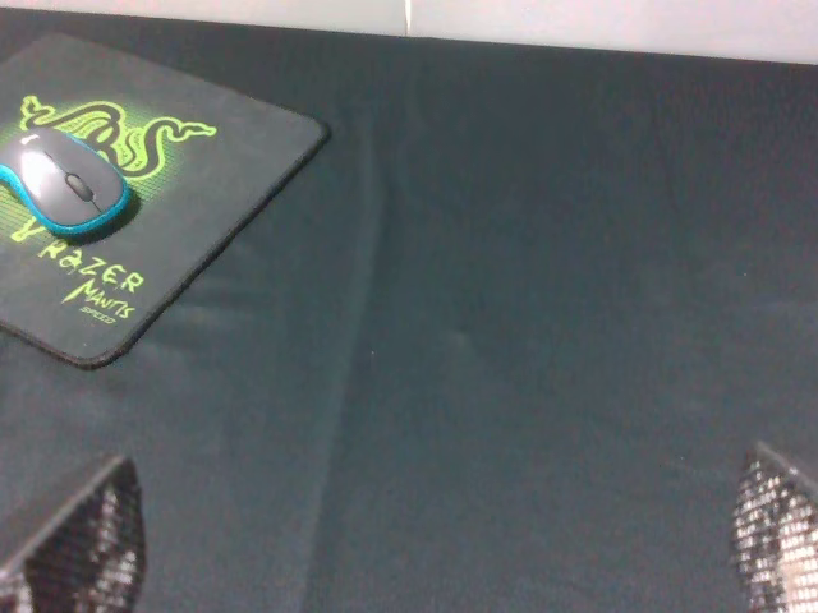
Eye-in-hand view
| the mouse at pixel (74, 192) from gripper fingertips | 43.3 centimetres |
